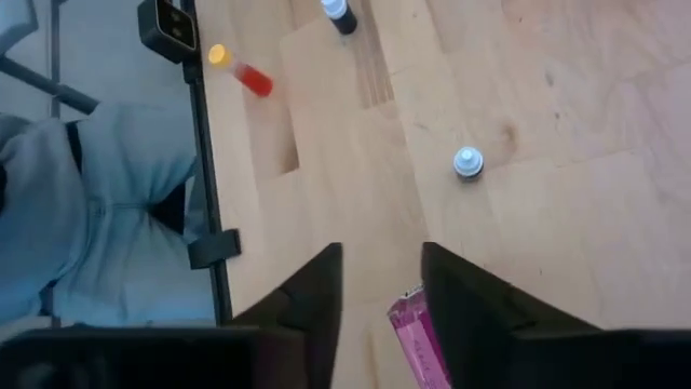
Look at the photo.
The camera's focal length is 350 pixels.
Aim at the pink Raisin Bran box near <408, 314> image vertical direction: down
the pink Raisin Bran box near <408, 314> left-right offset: right by 0.5 in
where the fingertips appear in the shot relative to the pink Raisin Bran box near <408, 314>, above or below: above
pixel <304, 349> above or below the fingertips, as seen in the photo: below
